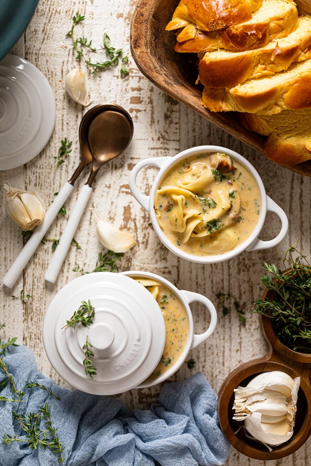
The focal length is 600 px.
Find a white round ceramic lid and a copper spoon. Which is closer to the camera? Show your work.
White round ceramic lid: pixel (107, 334), depth: about 46.9 cm
Copper spoon: pixel (101, 151), depth: about 55.3 cm
Compare the depths: 46.9 < 55.3
Answer: white round ceramic lid
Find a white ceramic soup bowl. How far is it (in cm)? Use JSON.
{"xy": [237, 250], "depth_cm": 51.9}
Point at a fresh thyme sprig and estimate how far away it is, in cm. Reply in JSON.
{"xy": [91, 49], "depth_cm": 56.0}
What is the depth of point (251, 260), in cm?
57.3
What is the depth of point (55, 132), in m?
0.565
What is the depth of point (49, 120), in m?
0.556
